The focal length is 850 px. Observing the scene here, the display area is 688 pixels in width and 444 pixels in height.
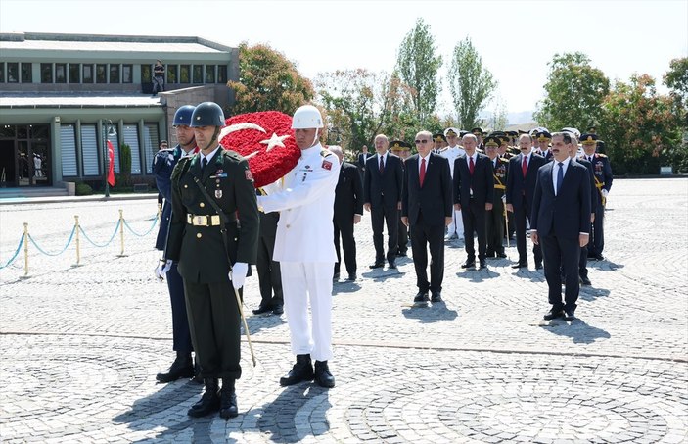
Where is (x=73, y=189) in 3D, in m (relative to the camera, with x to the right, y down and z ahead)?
(-14.52, -1.74, 45.50)

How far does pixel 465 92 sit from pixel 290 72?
18.3 meters

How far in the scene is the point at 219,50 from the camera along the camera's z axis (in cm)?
5684

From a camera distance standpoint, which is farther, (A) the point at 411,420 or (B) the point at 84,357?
(B) the point at 84,357

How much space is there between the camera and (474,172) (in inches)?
571

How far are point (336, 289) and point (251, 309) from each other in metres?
1.86

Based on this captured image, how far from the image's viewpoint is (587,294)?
37.0ft

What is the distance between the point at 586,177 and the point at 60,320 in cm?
639

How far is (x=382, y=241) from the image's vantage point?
14.6 metres

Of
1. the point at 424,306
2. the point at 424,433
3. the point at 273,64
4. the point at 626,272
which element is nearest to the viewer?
the point at 424,433

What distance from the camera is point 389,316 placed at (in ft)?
32.6

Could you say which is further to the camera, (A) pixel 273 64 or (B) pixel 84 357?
(A) pixel 273 64

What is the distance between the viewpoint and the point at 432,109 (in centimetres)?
6562

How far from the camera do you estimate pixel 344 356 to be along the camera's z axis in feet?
25.9

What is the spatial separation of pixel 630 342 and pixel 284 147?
397 cm

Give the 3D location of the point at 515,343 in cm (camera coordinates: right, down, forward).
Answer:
(168, 119, 832)

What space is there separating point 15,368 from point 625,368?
5.44 metres

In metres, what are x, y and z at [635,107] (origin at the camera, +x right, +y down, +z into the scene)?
(19.23, -7.55, 55.81)

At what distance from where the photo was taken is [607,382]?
22.4 feet

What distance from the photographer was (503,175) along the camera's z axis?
16.5 meters

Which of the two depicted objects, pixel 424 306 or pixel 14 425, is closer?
pixel 14 425

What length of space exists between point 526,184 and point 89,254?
8.89 meters

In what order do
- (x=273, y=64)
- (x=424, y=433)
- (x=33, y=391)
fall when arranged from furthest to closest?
(x=273, y=64) → (x=33, y=391) → (x=424, y=433)
